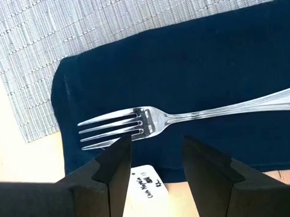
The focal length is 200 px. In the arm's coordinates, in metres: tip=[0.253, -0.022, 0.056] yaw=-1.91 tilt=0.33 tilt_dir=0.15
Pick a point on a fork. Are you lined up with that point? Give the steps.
Fork: at (198, 114)
Going straight down, the gripper lands at: (162, 129)
Error right in the picture ≈ 0.029 m
Error up in the picture ≈ 0.012 m
Picture right, in the arm's axes = (cos(yaw), sin(yaw)) = (cos(-1.91), sin(-1.91)) = (-0.333, -0.943)
Picture up, in the arm's axes = (-sin(yaw), cos(yaw)) = (0.943, -0.333)
Move = error right × picture right + error up × picture up = 0.029 × (-0.333, -0.943) + 0.012 × (0.943, -0.333) = (0.002, -0.031) m
Goal = tip + move = (0.253, -0.022) + (0.002, -0.031) = (0.255, -0.053) m
Length of the move = √(0.002² + (-0.031)²) = 0.031 m
Lined up (within 0.02 m)? 0.031 ≥ 0.02, so no
